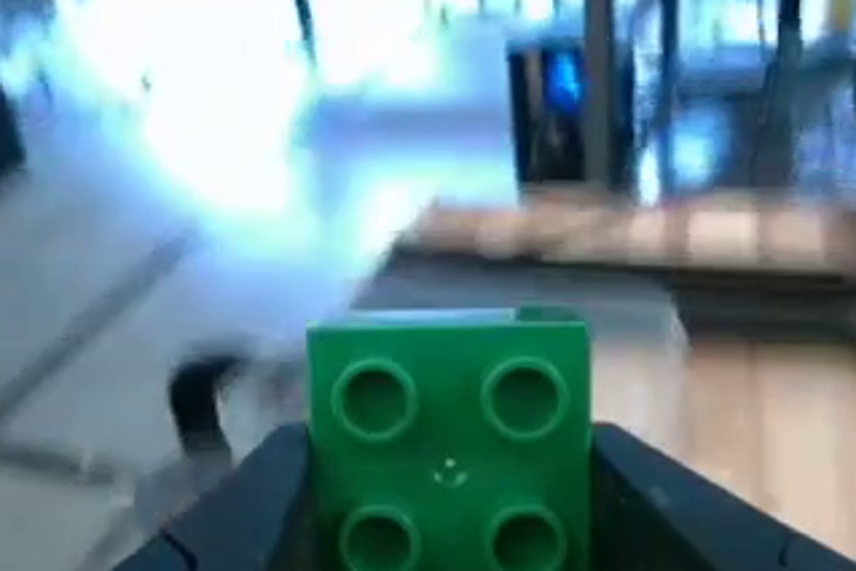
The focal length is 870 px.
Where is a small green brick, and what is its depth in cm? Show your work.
Location: (452, 390)
Opposite edges: (312, 451), (589, 451)
Size in pixels = 589 - 312 = 277 px
Actual size: about 3.1 cm
Distance from the camera = focal length * actual size / size in pixels = 870 * 3.1 / 277 = 9.7 cm
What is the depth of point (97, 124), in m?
3.84
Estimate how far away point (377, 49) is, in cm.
413.1
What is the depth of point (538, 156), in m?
2.44
